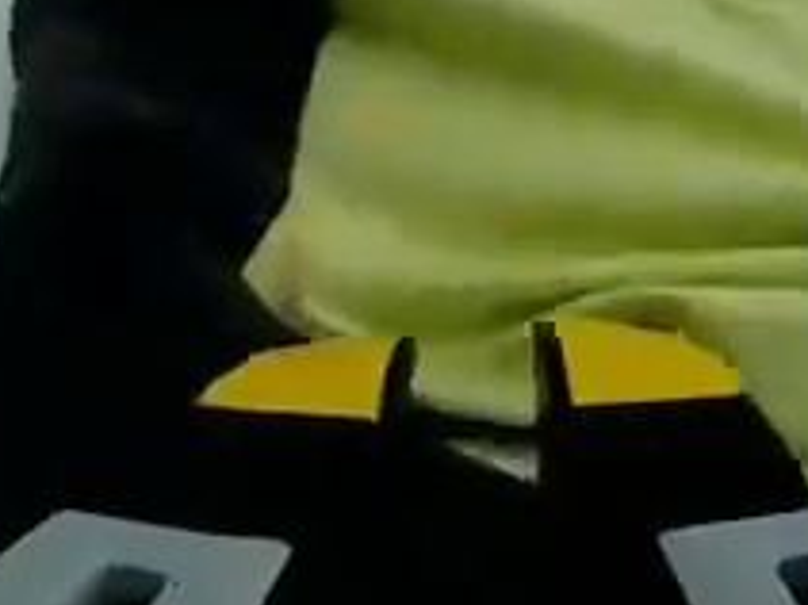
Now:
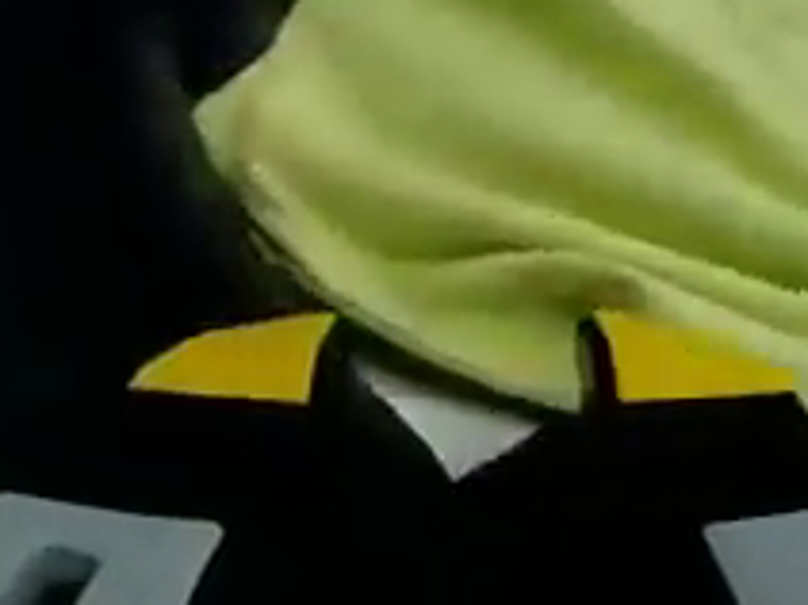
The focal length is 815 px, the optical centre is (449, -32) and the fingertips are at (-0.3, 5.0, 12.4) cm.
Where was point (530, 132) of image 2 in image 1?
[548, 185]
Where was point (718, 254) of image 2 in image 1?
[749, 239]
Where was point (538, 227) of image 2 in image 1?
[580, 275]
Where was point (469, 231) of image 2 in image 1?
[515, 298]
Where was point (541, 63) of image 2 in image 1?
[541, 114]
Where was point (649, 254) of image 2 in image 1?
[685, 263]
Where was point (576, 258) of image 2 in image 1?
[621, 292]
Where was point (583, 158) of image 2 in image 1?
[604, 193]
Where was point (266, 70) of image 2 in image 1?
[293, 216]
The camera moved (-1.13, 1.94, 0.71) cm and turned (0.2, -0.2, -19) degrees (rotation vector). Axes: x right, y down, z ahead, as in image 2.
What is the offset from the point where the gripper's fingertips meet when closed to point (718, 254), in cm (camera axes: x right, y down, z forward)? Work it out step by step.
Same point in image 1: (749, 239)
Lens distortion: too large to triangulate
Depth ≈ 15.8 cm
Right of the camera ≈ 5.7 cm
Down from the camera ≈ 6.1 cm
From the fingertips = (right, down, depth) - fingertips = (5.7, 6.1, 15.8) - (-0.3, 5.0, 12.4) = (6.0, 1.1, 3.4) cm
Between the fingers? no
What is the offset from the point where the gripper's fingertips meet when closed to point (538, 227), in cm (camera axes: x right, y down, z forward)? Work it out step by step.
Same point in image 1: (580, 275)
Lens distortion: too large to triangulate
Depth ≈ 14.7 cm
Right of the camera ≈ 1.7 cm
Down from the camera ≈ 4.9 cm
From the fingertips = (right, down, depth) - fingertips = (1.7, 4.9, 14.7) - (-0.3, 5.0, 12.4) = (2.0, -0.1, 2.3) cm
Between the fingers? no
